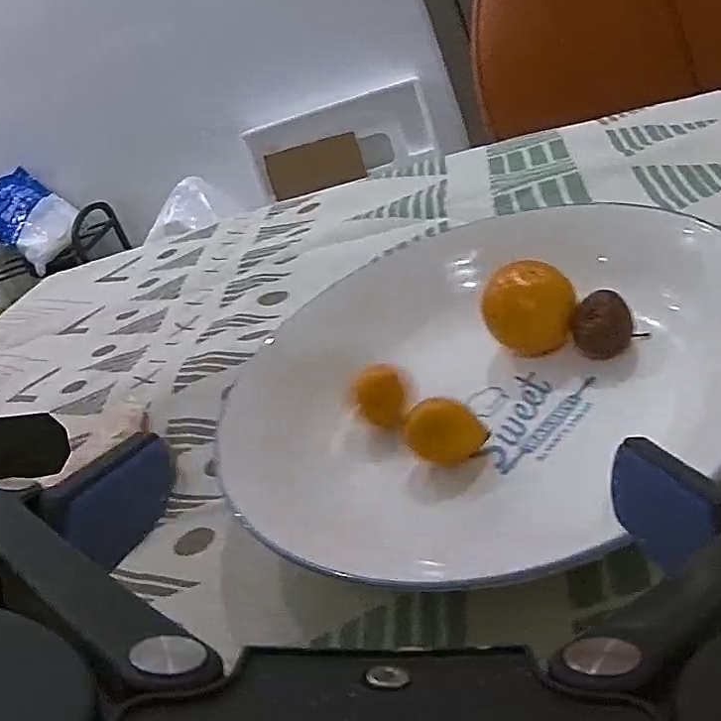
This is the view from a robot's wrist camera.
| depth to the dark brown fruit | 0.272 m |
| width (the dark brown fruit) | 0.025 m |
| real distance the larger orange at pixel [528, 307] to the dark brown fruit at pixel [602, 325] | 0.031 m |
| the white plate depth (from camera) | 0.259 m |
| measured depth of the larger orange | 0.286 m |
